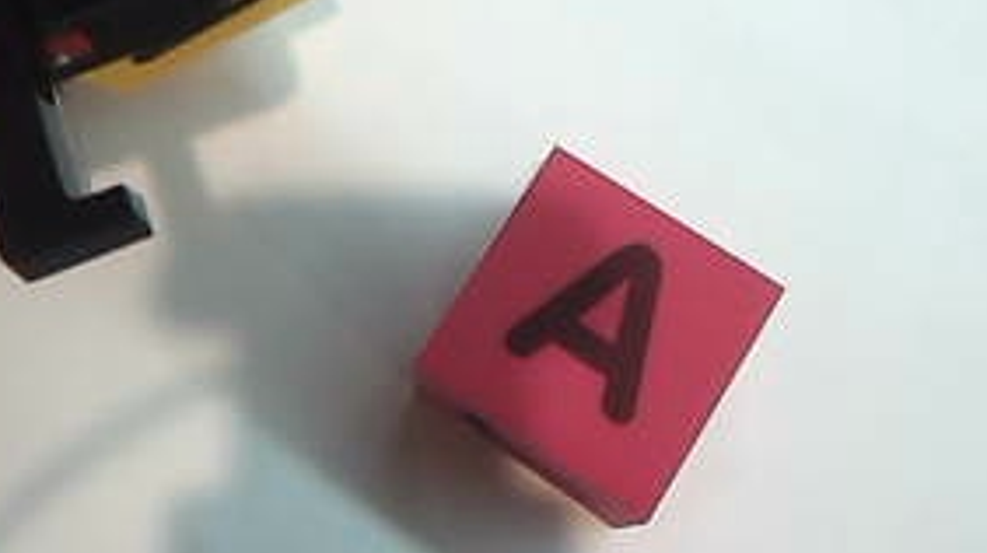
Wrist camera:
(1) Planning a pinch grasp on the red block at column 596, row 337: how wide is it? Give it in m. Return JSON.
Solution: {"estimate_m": 0.05}
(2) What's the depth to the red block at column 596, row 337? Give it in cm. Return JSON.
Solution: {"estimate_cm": 29}
